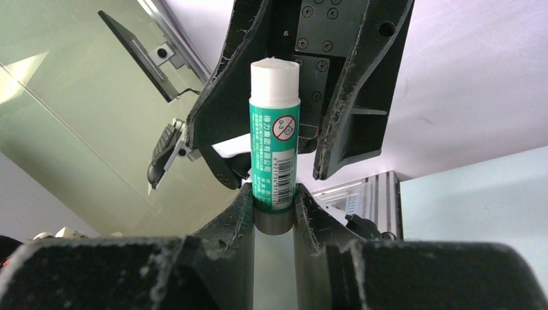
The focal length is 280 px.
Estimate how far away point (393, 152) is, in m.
0.708
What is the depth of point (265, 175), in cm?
11.1
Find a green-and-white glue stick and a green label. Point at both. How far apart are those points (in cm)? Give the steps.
Green-and-white glue stick: at (274, 101), depth ~ 9.7 cm
Green label: at (274, 122), depth ~ 10.0 cm
Offset in the image plane ~ 0.7 cm
Depth offset = 10.0 - 9.7 = 0.3 cm
Total distance = sqrt(offset in the image plane**2 + depth offset**2) = sqrt(0.7**2 + 0.3**2) = 0.8 cm
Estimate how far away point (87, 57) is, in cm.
99.4
